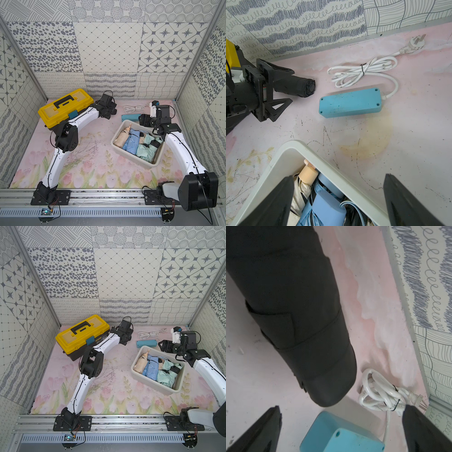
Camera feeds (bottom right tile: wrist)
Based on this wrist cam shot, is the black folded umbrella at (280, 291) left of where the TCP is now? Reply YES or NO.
YES.

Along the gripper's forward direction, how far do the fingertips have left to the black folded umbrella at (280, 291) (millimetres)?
21 millimetres.

